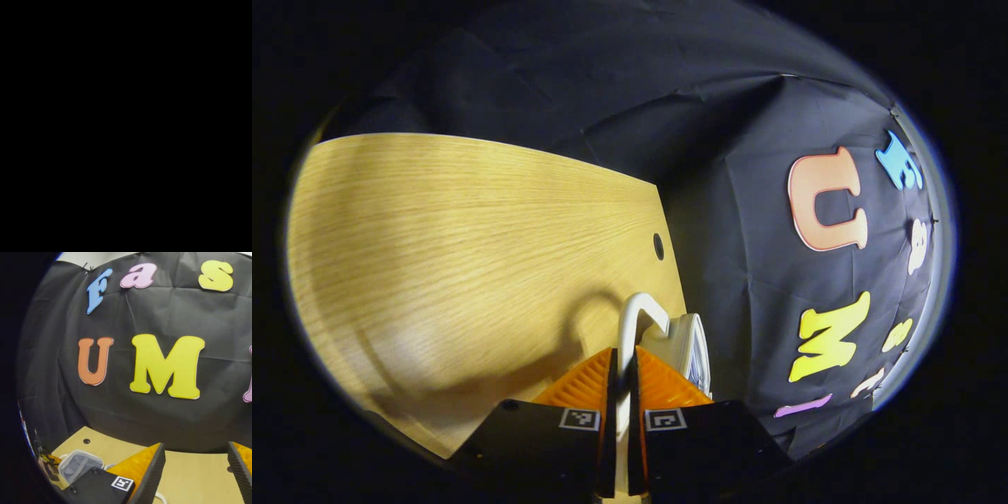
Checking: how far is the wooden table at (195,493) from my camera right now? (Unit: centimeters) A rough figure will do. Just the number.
43

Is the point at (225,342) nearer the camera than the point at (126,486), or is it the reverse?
point at (126,486)

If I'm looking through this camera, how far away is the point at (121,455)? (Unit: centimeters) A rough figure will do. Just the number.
75

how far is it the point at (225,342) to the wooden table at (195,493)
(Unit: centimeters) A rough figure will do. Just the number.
78

